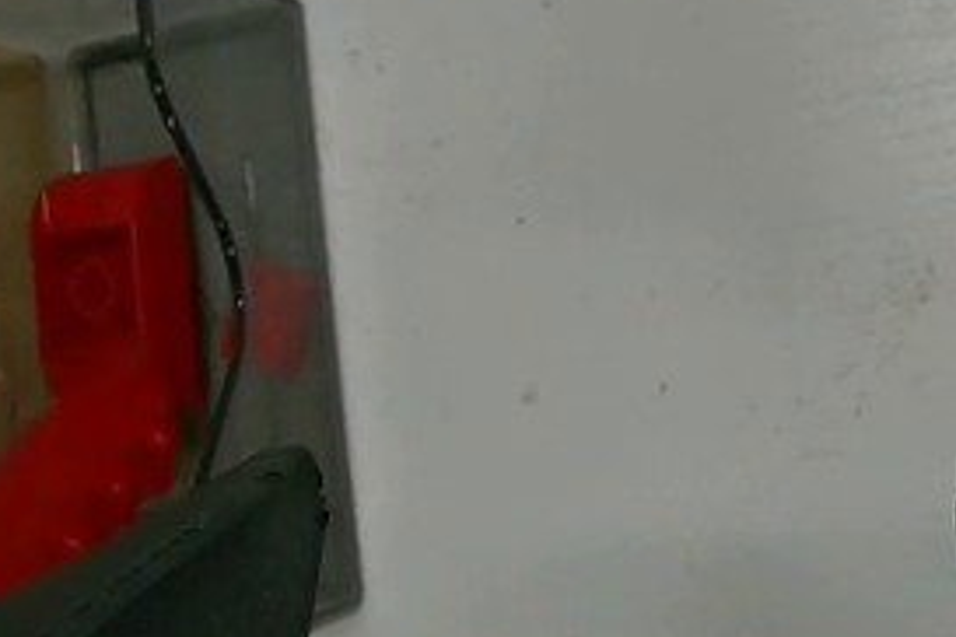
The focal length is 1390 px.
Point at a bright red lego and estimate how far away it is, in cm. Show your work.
Location: (113, 274)
Edge pixels: (37, 297), (191, 284)
Apparent size = √((191 - 37)² + (297 - 284)²) = 155 px
True size ≈ 3.8 cm
Distance from the camera = focal length × true size / apparent size = 1390 × 3.8 / 155 = 34.1 cm
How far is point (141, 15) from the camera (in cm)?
27.5
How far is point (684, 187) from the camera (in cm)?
30.9
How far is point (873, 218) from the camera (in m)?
0.296
